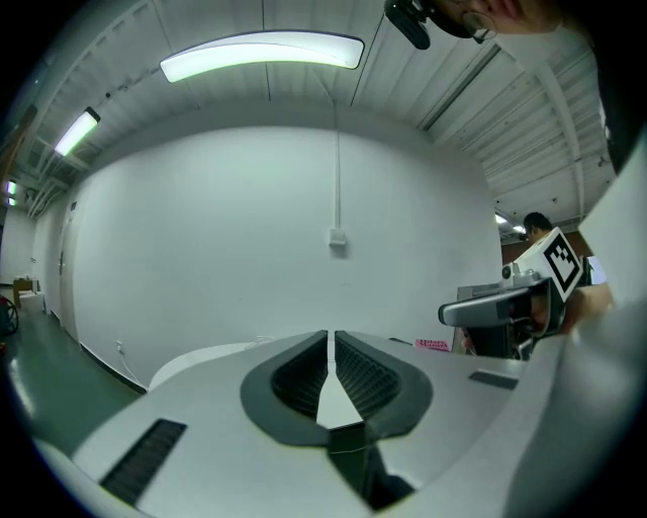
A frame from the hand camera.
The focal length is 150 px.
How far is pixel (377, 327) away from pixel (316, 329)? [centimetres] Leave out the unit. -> 36.9
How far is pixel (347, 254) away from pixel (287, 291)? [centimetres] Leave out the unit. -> 39.3
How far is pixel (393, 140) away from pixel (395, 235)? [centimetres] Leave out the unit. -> 85.6
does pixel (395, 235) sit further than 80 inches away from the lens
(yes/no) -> no
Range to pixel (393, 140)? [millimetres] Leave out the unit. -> 1024
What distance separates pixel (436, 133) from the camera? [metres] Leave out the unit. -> 1.040
